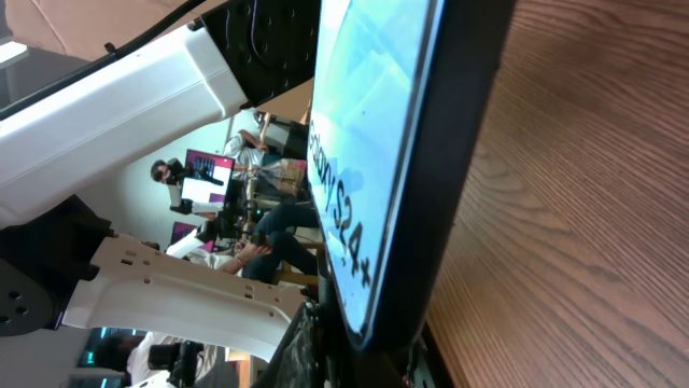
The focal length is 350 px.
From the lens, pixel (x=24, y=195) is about 21.0 centimeters away.
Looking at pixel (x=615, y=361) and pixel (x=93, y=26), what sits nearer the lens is pixel (x=615, y=361).
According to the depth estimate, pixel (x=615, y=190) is 25.7 centimeters from the camera.
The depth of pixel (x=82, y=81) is 19.8 centimeters.
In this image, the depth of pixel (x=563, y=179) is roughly 29.7 centimeters.
